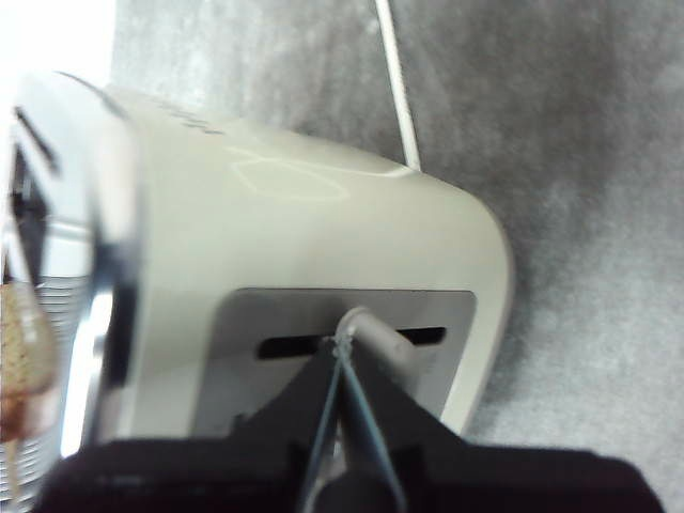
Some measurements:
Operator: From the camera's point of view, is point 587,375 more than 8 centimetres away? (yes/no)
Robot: Yes
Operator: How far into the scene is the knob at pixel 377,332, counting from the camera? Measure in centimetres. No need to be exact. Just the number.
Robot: 13
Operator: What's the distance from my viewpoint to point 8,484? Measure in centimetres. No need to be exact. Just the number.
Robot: 14
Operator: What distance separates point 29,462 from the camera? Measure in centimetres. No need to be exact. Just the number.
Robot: 14
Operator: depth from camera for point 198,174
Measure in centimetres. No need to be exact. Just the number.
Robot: 12
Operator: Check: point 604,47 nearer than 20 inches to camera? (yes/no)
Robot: Yes
